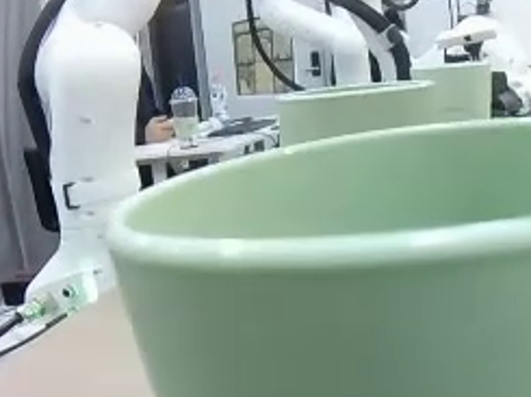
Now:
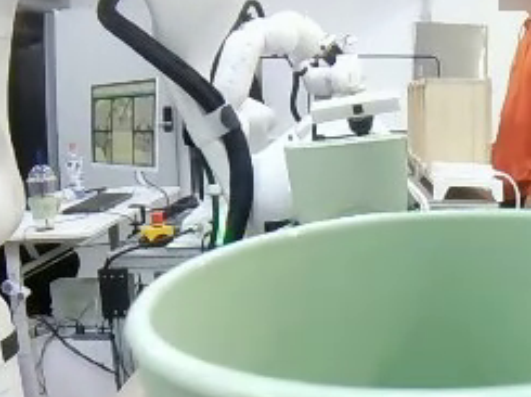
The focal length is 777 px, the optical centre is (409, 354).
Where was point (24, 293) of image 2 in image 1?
hidden
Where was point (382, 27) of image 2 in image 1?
out of view
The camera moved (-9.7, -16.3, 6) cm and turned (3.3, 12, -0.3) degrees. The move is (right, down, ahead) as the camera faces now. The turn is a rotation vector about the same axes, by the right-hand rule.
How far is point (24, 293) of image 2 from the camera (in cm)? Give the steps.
Same point in image 1: hidden, so can't triangulate
Depth: about 224.2 cm
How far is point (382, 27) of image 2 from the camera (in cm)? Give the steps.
Same point in image 1: out of view, so can't triangulate
Depth: about 546.2 cm
